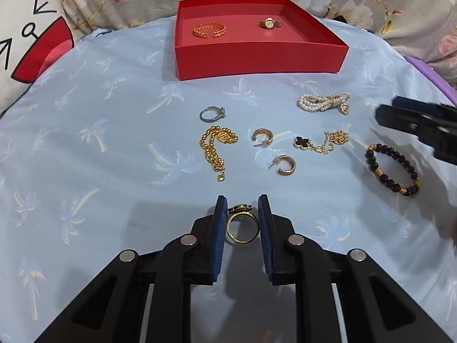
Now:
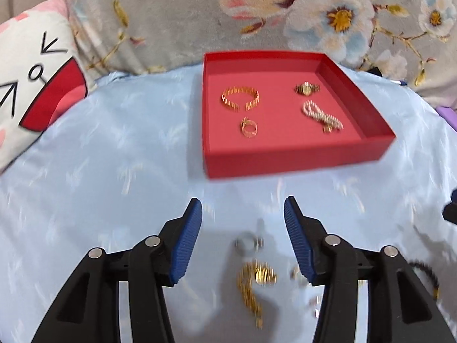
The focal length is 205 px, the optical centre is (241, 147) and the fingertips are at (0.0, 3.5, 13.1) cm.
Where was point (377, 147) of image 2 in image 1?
[331, 55]
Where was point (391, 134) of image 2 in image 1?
[344, 46]
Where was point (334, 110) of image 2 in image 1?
[294, 38]
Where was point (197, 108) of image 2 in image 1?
[172, 40]
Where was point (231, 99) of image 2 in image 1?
[202, 31]
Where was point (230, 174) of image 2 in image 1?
[198, 75]
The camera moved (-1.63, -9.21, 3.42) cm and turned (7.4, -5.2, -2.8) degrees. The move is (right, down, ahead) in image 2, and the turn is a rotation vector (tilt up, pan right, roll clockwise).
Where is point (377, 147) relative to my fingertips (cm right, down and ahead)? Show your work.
In image 1: (331, 55)
Lens distortion: too large to triangulate
Depth ≈ 22.0 cm
Right of the camera ≈ 17.3 cm
Down from the camera ≈ 0.0 cm
From the fingertips = (right, down, depth) − fingertips = (17.3, 0.0, 22.0) − (0.0, 3.5, 13.1) = (17.3, -3.5, 8.9) cm
Would closing now pinch that exact spot? no
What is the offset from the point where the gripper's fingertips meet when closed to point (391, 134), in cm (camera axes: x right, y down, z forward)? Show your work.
In image 1: (344, 46)
Lens distortion: too large to triangulate
Depth ≈ 22.0 cm
Right of the camera ≈ 20.0 cm
Down from the camera ≈ -1.7 cm
From the fingertips = (right, down, depth) − fingertips = (20.0, -1.7, 22.0) − (0.0, 3.5, 13.1) = (20.0, -5.2, 8.9) cm
Would closing now pinch that exact spot? no
